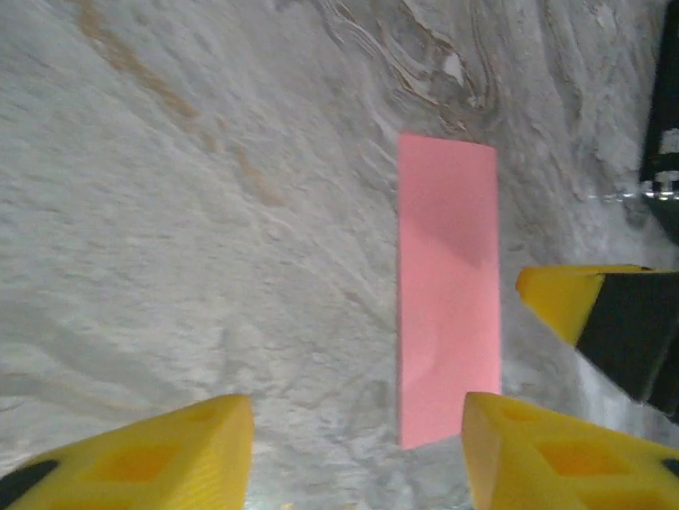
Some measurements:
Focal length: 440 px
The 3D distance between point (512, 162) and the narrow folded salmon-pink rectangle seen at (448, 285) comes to 121 mm.
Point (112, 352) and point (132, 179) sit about 65 mm from each other.
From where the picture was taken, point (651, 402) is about 184 mm away.
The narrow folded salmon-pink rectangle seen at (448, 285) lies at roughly 293 mm from the camera.
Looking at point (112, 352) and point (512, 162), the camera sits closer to point (112, 352).
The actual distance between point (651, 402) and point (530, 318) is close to 188 mm.
